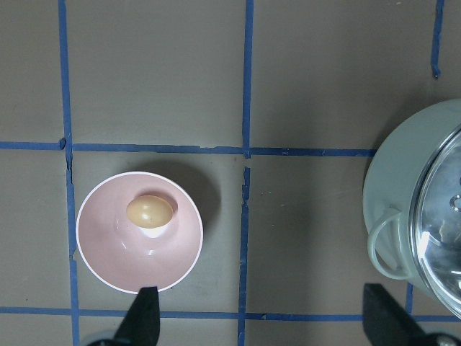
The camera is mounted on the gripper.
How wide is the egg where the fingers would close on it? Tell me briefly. I'd say 0.057 metres.
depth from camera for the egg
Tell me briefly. About 0.421 metres.
